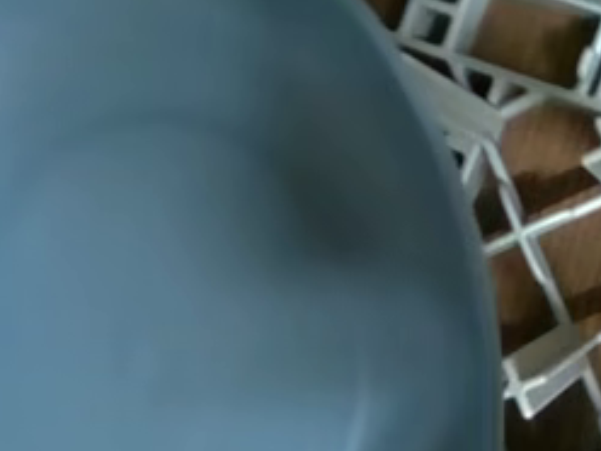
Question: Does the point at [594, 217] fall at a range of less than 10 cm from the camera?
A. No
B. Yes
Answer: A

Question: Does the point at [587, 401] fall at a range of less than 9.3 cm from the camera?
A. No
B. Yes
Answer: A

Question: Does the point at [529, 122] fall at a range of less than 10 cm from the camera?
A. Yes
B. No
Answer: B

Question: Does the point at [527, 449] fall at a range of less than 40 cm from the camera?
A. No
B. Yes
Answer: B

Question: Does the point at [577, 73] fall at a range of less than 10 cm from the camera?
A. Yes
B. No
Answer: B

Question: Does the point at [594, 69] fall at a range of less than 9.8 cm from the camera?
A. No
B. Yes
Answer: A

